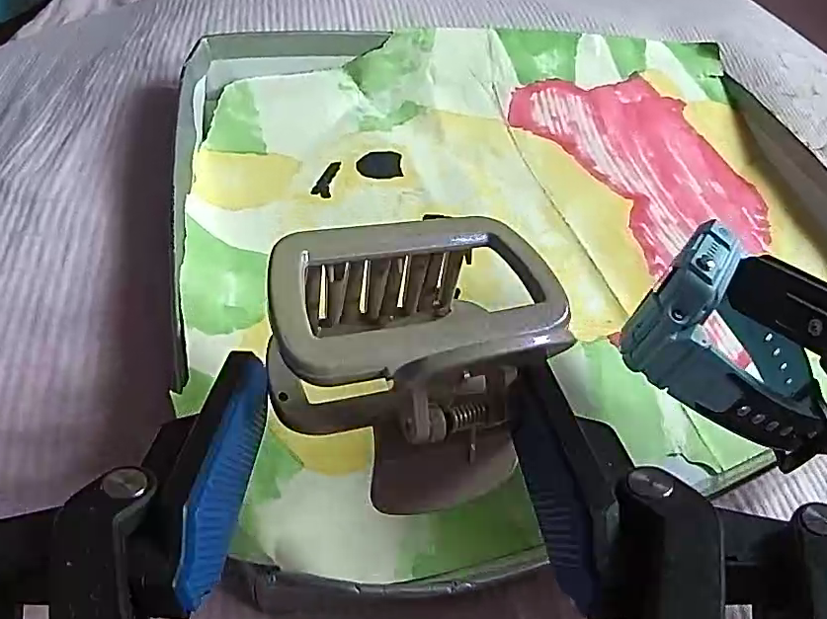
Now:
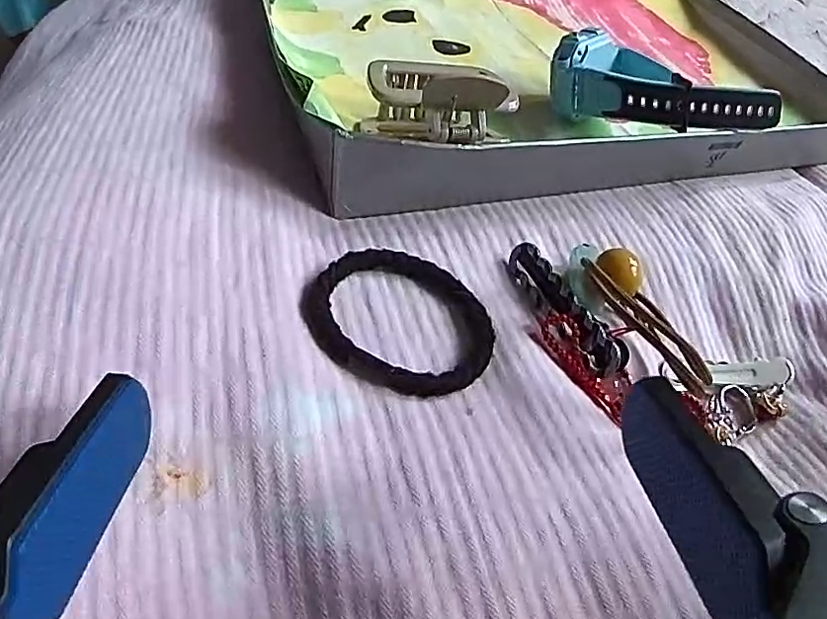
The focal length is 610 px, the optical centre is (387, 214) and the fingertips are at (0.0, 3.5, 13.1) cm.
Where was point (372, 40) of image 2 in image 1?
[339, 217]
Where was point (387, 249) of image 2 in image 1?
out of view
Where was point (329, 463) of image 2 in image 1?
out of view
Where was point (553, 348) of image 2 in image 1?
out of view
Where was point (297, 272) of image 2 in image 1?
out of view
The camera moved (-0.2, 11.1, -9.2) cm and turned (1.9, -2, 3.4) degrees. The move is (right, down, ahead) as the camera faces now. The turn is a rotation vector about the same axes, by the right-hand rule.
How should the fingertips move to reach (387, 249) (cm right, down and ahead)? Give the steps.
Same point in image 1: out of view, so can't triangulate
Estimated depth ≈ 21.0 cm
Right of the camera = (x − centre x) × depth ÷ focal length = (387 − 387) × 21.0 ÷ 610 = 0.0 cm
Down from the camera = (y − centre y) × depth ÷ focal length = (249 − 214) × 21.0 ÷ 610 = 1.2 cm
Offset = (right, down, depth) − fingertips = (0.0, 1.2, 21.0) − (0.0, 3.5, 13.1) = (0.0, -2.3, 7.9) cm
If I closed now, would that point be between the fingertips? no
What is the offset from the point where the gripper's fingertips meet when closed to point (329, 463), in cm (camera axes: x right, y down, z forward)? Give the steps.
Same point in image 1: out of view, so can't triangulate
Estimated depth ≈ 13.6 cm
Right of the camera ≈ -1.4 cm
Down from the camera ≈ 5.9 cm
Offset = (right, down, depth) − fingertips = (-1.4, 5.9, 13.6) − (0.0, 3.5, 13.1) = (-1.4, 2.4, 0.5) cm
If I closed now, would that point be between the fingertips? no
